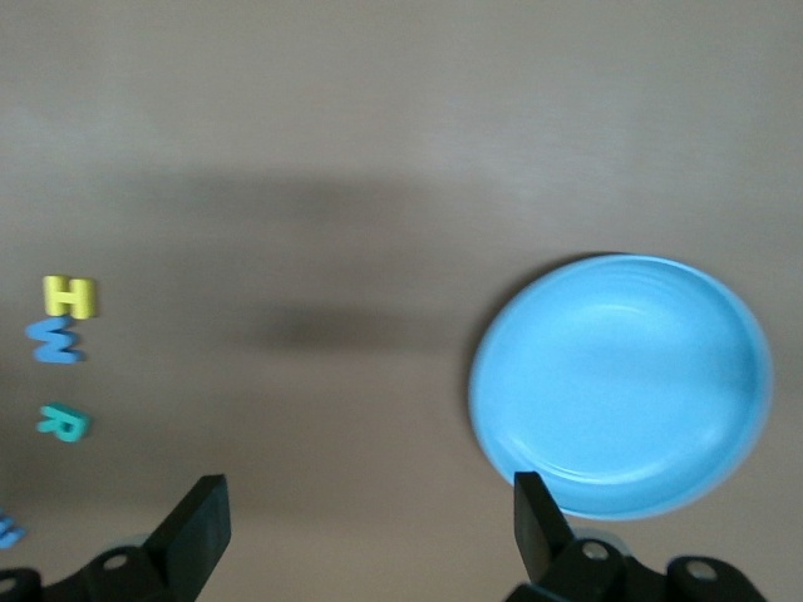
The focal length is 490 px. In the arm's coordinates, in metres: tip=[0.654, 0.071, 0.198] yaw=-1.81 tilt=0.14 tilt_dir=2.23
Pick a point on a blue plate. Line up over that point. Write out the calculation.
Blue plate: pixel (622, 370)
Where the gripper would land: (410, 322)
Offset right in the image ≈ 0.154 m
Offset up in the image ≈ -0.033 m
Image right, in the arm's axes = (cos(yaw), sin(yaw)) = (cos(-1.81), sin(-1.81)) = (-0.237, -0.972)
Image up, in the arm's axes = (-sin(yaw), cos(yaw)) = (0.972, -0.237)
Move = offset right * image right + offset up * image up = 0.154 * (-0.237, -0.972) + (-0.033) * (0.972, -0.237) = (-0.069, -0.142) m
New position = tip + move = (0.654, 0.071) + (-0.069, -0.142) = (0.585, -0.071) m
Length of the move = sqrt((-0.069)^2 + (-0.142)^2) = 0.158 m
Lined up before moving (within 0.02 m)? 0.158 >= 0.02, so no
